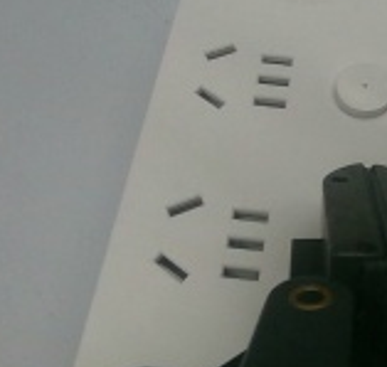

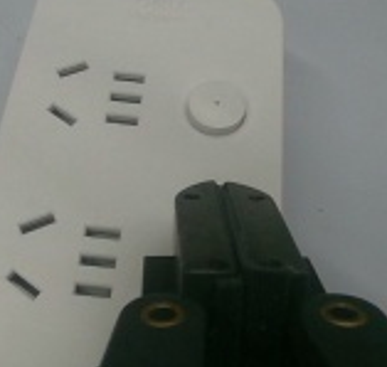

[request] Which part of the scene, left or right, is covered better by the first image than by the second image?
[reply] left
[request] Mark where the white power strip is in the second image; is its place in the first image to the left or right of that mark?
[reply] right
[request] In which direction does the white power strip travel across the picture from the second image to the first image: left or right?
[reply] right
